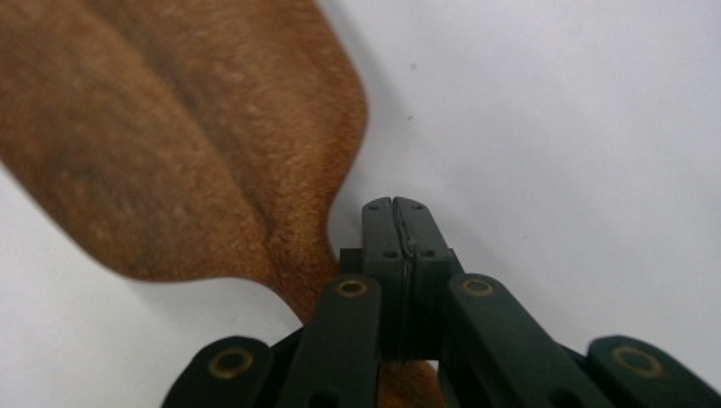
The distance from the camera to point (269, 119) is 3.8 inches.
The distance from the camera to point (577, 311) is 4.8 inches.
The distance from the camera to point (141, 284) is 4.6 inches.
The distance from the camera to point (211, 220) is 3.9 inches.
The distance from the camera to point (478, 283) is 2.8 inches.
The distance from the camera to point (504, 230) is 4.8 inches.
